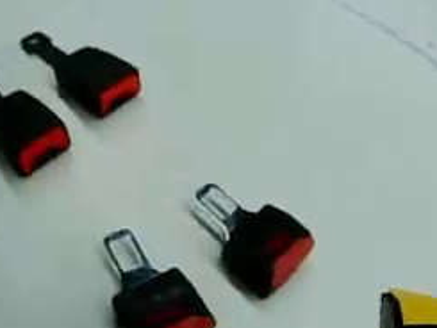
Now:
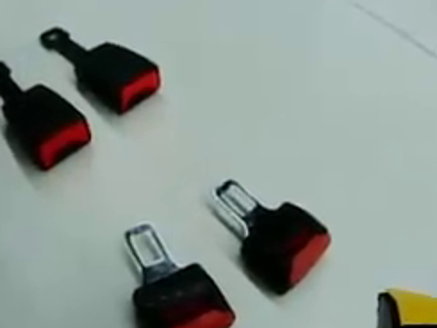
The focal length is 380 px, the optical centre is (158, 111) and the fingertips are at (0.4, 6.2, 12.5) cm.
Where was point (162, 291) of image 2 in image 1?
[141, 296]
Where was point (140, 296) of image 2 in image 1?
[119, 302]
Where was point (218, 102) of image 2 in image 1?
[199, 104]
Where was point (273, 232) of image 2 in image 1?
[255, 235]
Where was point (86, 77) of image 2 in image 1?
[67, 82]
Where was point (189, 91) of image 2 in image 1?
[170, 94]
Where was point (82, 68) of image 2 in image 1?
[63, 73]
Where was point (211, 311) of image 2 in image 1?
[191, 316]
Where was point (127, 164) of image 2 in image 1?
[107, 169]
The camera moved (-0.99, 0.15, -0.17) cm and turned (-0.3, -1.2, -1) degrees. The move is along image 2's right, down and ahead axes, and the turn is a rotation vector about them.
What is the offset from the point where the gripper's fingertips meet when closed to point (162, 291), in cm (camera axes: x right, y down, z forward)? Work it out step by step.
Match in image 1: (141, 296)
Lens distortion: too large to triangulate
Depth by eye ≈ 20.3 cm
Right of the camera ≈ 0.2 cm
Down from the camera ≈ 10.5 cm
From the fingertips = (right, down, depth) - fingertips = (0.2, 10.5, 20.3) - (0.4, 6.2, 12.5) = (-0.2, 4.3, 7.8) cm
Would the fingertips close on that exact spot? no
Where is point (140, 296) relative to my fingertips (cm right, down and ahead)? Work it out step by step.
Match in image 1: (119, 302)
Lens distortion: too large to triangulate
Depth by eye ≈ 20.5 cm
Right of the camera ≈ -1.1 cm
Down from the camera ≈ 10.9 cm
From the fingertips = (right, down, depth) - fingertips = (-1.1, 10.9, 20.5) - (0.4, 6.2, 12.5) = (-1.5, 4.7, 8.0) cm
Would the fingertips close on that exact spot? no
